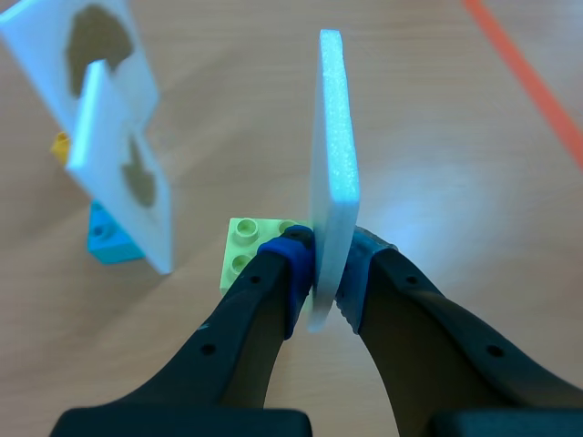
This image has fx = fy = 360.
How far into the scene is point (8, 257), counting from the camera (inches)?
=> 7.6 in
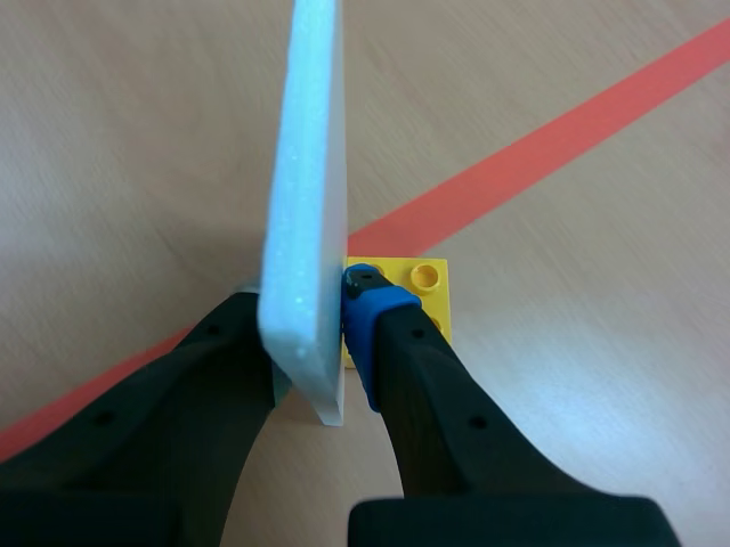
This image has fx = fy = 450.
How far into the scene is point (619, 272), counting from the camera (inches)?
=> 7.2 in
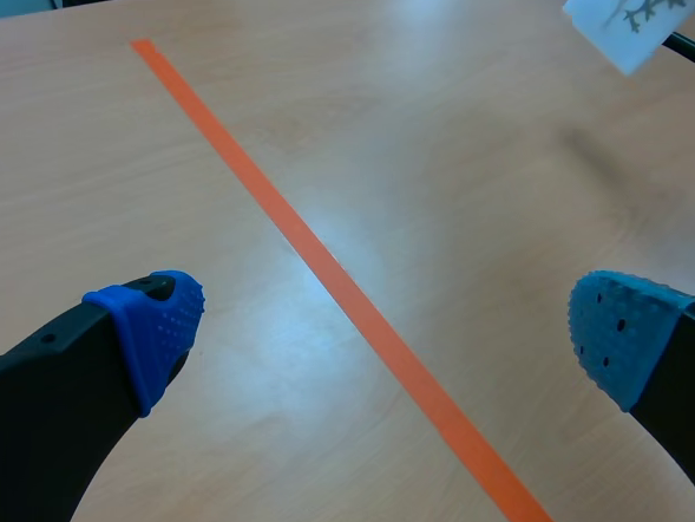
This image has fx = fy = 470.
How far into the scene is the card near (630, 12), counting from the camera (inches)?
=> 13.3 in
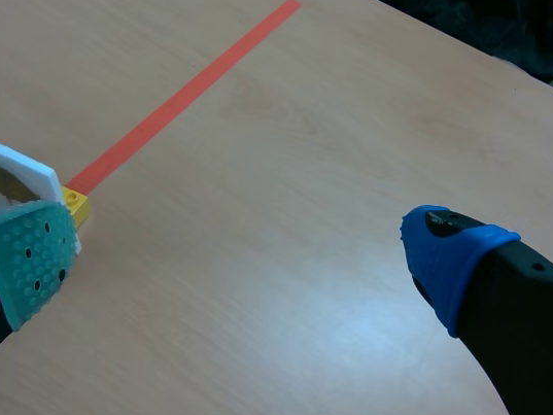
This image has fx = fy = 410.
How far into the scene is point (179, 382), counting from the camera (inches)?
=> 10.7 in
